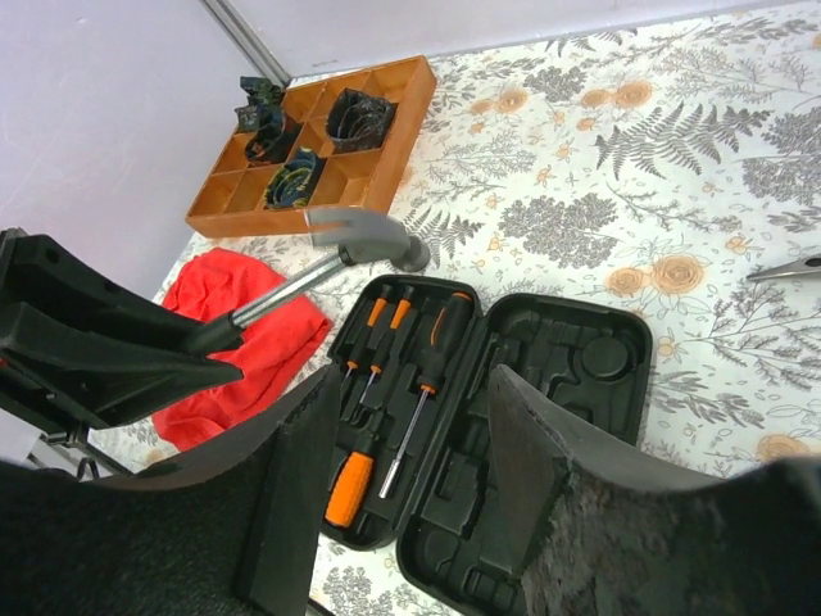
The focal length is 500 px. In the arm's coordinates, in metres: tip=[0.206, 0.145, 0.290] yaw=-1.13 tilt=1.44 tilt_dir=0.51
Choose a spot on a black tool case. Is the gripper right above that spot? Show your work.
Black tool case: pixel (580, 352)
Going straight down, the gripper lands at: (590, 521)
Offset right in the picture ≈ 0.016 m
Offset up in the picture ≈ 0.130 m
Picture right, in the arm's axes = (cos(yaw), sin(yaw)) = (cos(-1.13), sin(-1.13)) = (0.427, -0.904)
Picture up, in the arm's axes = (-sin(yaw), cos(yaw)) = (0.904, 0.427)
Move = offset right × picture right + offset up × picture up = 0.016 × (0.427, -0.904) + 0.130 × (0.904, 0.427) = (0.124, 0.041) m
New position = tip + move = (0.206, 0.145) + (0.124, 0.041) = (0.330, 0.186) m
Length of the move = √(0.124² + 0.041²) = 0.131 m
Lined up (within 0.02 m)? 0.131 ≥ 0.02, so no
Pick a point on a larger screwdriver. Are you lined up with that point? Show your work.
Larger screwdriver: pixel (452, 324)
Going straight down, the gripper lands at: (590, 521)
Offset right in the picture ≈ -0.089 m
Offset up in the picture ≈ 0.172 m
Picture right, in the arm's axes = (cos(yaw), sin(yaw)) = (cos(-1.13), sin(-1.13)) = (0.427, -0.904)
Picture up, in the arm's axes = (-sin(yaw), cos(yaw)) = (0.904, 0.427)
Move = offset right × picture right + offset up × picture up = -0.089 × (0.427, -0.904) + 0.172 × (0.904, 0.427) = (0.117, 0.154) m
New position = tip + move = (0.206, 0.145) + (0.117, 0.154) = (0.323, 0.299) m
Length of the move = √(0.117² + 0.154²) = 0.193 m
Lined up (within 0.02 m)? 0.193 ≥ 0.02, so no
